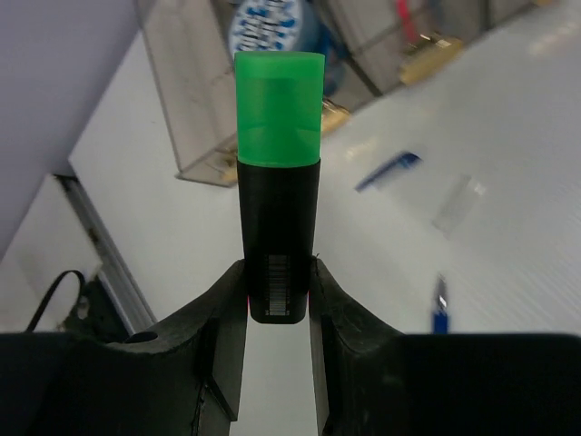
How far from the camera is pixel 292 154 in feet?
0.358

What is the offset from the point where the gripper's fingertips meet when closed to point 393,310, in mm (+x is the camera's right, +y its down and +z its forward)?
(78, 45, 107)

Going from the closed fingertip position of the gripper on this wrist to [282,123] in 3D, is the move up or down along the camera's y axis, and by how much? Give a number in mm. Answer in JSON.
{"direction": "up", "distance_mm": 47}

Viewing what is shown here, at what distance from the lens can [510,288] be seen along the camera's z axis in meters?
0.220

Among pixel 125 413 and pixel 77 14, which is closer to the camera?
pixel 125 413

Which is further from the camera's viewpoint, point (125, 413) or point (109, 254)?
point (109, 254)

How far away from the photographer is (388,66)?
0.233 m

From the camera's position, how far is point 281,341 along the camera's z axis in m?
0.303

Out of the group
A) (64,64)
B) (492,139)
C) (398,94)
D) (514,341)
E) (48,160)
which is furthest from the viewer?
(48,160)

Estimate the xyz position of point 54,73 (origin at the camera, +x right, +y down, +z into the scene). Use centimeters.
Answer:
(-28.3, -17.5, 42.1)

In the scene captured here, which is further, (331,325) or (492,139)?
(492,139)

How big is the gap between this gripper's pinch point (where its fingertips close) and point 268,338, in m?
0.182

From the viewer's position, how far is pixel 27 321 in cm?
52.3

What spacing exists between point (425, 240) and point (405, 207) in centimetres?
2.7

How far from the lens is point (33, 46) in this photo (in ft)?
1.282

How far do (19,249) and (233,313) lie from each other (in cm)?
60.2

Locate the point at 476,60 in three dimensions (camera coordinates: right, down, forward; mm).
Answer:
(123, -107, 238)

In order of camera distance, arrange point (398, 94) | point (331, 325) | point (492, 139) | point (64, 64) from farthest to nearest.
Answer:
point (64, 64), point (398, 94), point (492, 139), point (331, 325)

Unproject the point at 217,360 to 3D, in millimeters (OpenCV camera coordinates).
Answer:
(-16, 30, 76)

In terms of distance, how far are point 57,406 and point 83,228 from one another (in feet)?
1.623

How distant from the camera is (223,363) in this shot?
8.3cm

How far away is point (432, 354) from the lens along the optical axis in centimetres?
3.2

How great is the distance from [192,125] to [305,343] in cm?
20.9

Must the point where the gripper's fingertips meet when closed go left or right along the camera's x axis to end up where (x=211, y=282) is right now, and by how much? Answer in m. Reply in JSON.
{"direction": "left", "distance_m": 0.073}

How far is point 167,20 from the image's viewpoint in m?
0.354

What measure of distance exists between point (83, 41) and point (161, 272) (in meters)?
0.287

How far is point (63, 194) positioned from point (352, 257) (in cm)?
42.3
